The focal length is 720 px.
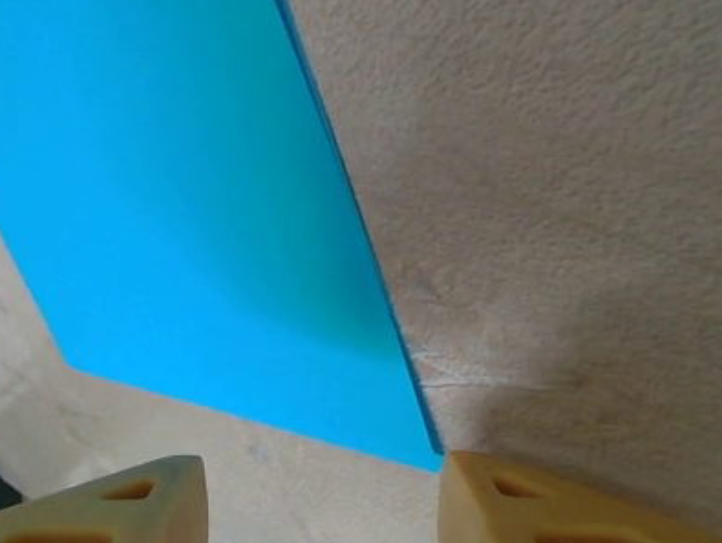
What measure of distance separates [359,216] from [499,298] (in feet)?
0.060

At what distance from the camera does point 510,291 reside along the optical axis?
7.6 centimetres

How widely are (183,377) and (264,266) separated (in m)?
0.053

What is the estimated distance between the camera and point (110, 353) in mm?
165

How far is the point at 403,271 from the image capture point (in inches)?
3.33

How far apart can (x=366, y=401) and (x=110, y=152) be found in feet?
0.180

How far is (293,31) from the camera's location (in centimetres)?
7.2

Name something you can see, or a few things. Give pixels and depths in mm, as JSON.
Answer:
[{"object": "paper", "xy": [106, 121], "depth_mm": 105}]

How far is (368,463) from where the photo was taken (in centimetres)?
12.0

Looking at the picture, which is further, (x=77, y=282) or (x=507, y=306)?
(x=77, y=282)

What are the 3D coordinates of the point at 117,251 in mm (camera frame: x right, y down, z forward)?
(-44, -4, 129)

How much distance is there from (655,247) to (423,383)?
0.041 metres

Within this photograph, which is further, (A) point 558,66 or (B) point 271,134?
(B) point 271,134

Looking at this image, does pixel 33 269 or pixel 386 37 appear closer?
pixel 386 37

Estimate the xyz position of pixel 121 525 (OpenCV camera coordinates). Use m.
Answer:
(-0.024, 0.025, 0.073)

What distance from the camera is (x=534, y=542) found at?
0.237 ft

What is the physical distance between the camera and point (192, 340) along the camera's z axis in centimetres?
13.3

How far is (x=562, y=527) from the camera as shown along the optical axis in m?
0.075
